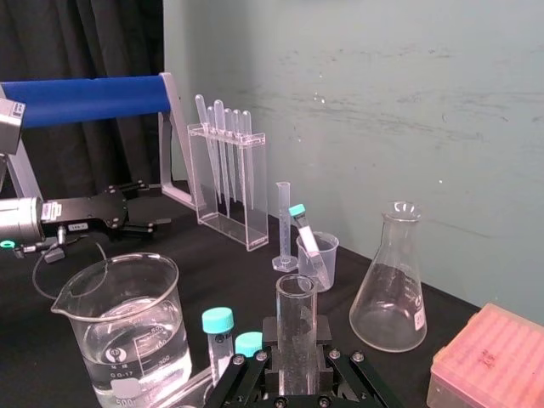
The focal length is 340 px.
Pixel (182, 63) is at a depth of 1314 millimetres.
Pixel (36, 71) is at a depth of 1001 millimetres.
Pixel (149, 216) is at a depth of 702 millimetres.
Pixel (379, 213) is at a depth of 803 millimetres.
Pixel (128, 132) is at a depth of 931 millimetres.
